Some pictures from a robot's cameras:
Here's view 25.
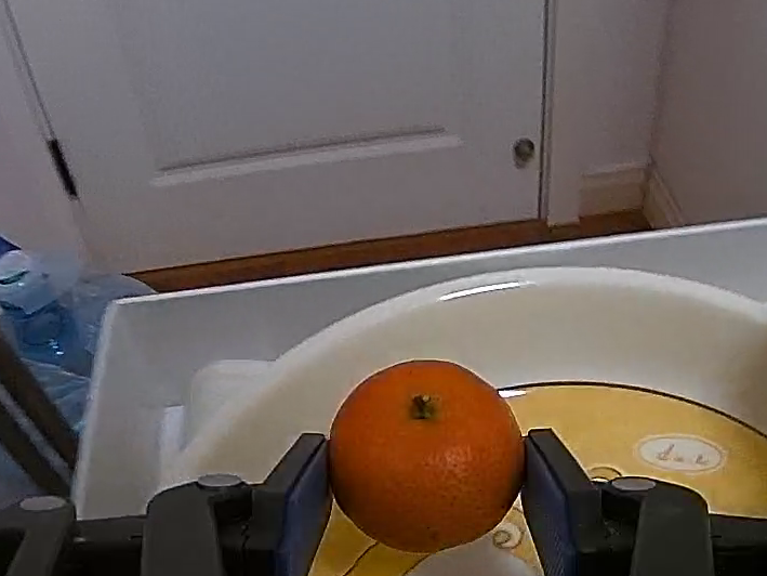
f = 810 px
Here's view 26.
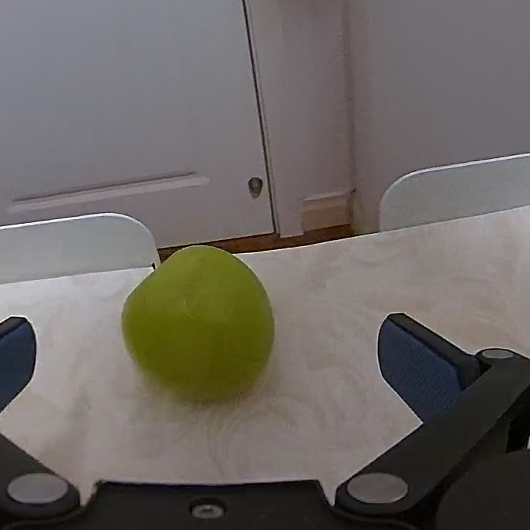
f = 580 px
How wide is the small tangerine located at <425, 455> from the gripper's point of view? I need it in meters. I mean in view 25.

roughly 0.033 metres

